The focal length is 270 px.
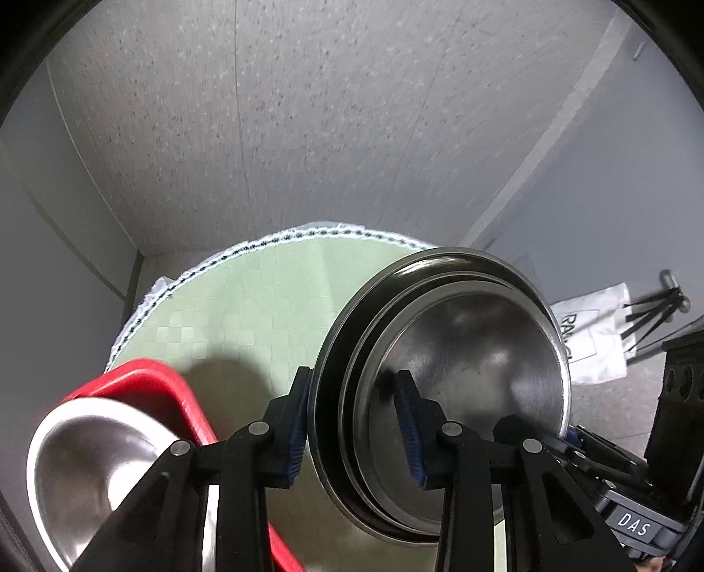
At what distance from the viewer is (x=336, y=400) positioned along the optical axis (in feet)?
0.37

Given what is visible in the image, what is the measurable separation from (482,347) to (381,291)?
70 mm

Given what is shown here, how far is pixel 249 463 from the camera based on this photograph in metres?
0.06

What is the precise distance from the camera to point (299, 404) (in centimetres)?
9.9

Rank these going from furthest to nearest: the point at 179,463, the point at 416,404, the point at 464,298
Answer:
the point at 464,298 > the point at 416,404 > the point at 179,463

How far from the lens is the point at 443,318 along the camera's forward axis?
0.14 m

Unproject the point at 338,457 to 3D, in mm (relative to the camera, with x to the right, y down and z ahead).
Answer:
(-7, 64, 104)

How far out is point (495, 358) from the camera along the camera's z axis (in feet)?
0.48

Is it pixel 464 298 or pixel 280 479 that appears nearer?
pixel 280 479

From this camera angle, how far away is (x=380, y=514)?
3.89 inches

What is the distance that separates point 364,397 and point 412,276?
0.210 feet

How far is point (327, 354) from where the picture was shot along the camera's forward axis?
11.9 cm

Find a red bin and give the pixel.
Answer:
(175, 391)

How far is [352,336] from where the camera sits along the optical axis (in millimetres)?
124

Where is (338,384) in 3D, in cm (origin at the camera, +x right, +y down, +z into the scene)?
(-0.7, 3.3, 11.5)

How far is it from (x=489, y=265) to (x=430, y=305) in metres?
0.05

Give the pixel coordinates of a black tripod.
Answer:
(655, 312)

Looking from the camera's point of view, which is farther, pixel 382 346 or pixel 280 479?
pixel 382 346

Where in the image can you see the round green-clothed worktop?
(247,308)
